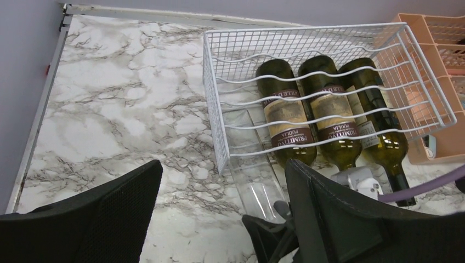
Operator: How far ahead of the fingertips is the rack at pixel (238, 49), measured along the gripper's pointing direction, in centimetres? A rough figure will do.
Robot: 41 centimetres.
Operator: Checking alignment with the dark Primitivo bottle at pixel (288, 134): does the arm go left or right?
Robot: Right.
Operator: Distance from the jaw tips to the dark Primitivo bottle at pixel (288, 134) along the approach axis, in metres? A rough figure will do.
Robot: 0.17 metres.
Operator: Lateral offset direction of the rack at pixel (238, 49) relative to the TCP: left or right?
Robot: Right.
